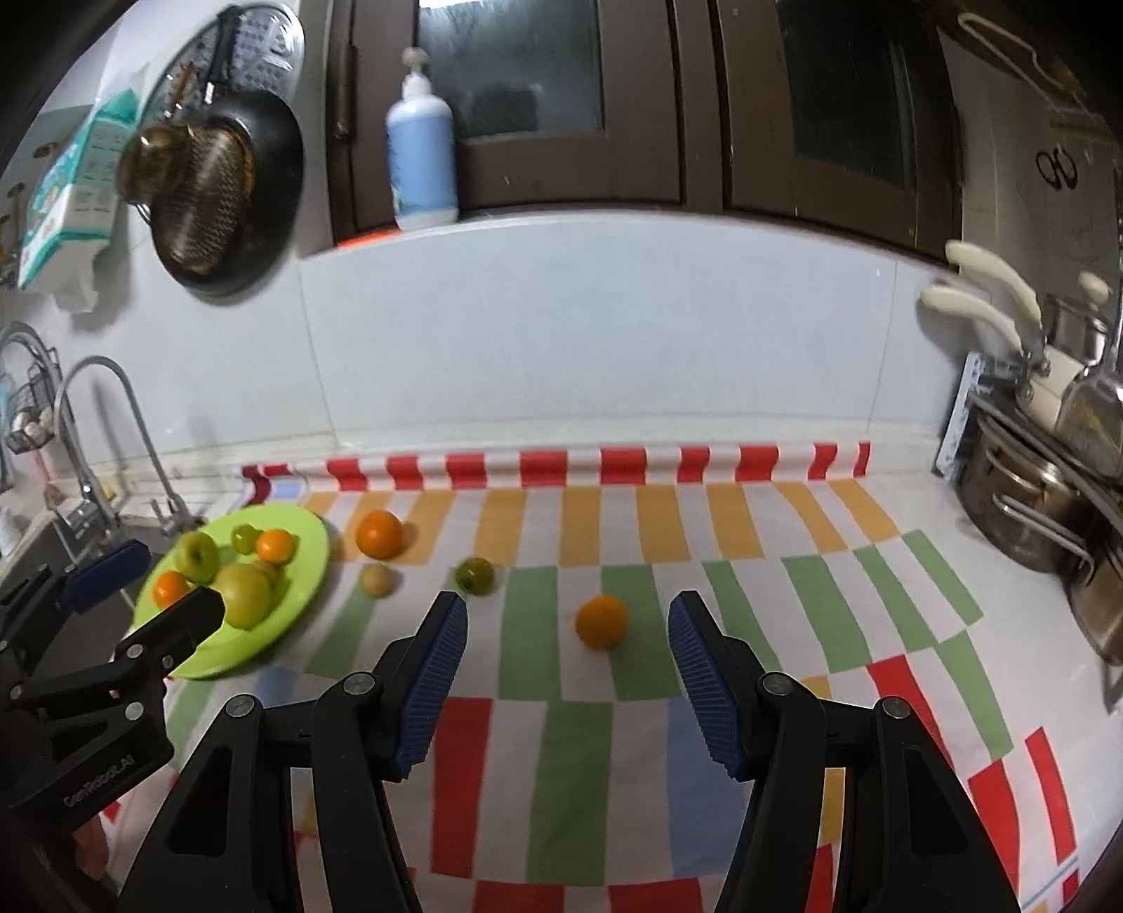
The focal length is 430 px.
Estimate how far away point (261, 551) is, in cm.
30.2
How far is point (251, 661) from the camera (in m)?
0.234
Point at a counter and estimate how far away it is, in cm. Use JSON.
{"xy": [773, 562], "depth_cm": 31.3}
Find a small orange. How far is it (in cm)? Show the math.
Position in the image: (602, 620)
Opposite edges: (574, 623), (628, 623)
Size in pixels = 628 − 574 = 54 px
Real size ≈ 3.3 cm
Distance from the camera = focal length × real size ÷ size in pixels = 430 × 3.3 ÷ 54 = 26.3 cm
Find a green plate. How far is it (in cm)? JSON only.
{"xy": [309, 562], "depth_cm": 30.7}
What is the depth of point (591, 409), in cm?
40.0
